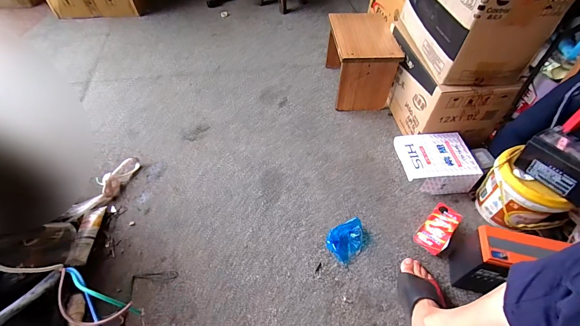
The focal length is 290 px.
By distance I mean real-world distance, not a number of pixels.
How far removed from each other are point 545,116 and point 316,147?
1.936ft

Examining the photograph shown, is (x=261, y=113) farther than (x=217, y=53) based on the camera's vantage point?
No

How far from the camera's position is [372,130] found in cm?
100.6

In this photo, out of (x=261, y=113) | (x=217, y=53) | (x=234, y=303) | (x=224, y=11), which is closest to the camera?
(x=234, y=303)

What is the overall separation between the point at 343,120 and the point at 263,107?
11.49 inches

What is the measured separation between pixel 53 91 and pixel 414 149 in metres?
1.304

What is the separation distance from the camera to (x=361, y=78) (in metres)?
0.970

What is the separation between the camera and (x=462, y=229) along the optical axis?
77.3 centimetres

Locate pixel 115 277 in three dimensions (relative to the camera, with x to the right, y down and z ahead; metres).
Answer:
(-0.399, 0.262, 0.674)

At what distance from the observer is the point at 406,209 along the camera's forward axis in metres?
0.814

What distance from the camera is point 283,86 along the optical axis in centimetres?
114.5

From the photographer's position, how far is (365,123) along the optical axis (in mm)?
1025

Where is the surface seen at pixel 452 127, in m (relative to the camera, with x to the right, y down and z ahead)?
(0.475, -0.105, 0.861)

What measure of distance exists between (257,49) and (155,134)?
0.598 meters

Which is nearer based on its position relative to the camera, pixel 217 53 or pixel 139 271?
pixel 139 271

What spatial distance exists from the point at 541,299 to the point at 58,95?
1466 millimetres

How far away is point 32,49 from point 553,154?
6.037 ft

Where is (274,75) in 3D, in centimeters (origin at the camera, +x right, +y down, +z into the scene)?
(-6.1, -35.4, 118.6)

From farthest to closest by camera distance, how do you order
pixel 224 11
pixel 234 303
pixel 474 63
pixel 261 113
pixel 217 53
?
pixel 224 11 → pixel 217 53 → pixel 261 113 → pixel 474 63 → pixel 234 303

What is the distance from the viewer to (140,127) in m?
1.000

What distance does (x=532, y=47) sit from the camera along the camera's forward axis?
0.703 meters

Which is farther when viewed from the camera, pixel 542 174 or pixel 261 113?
pixel 261 113

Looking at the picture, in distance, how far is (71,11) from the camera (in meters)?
1.445
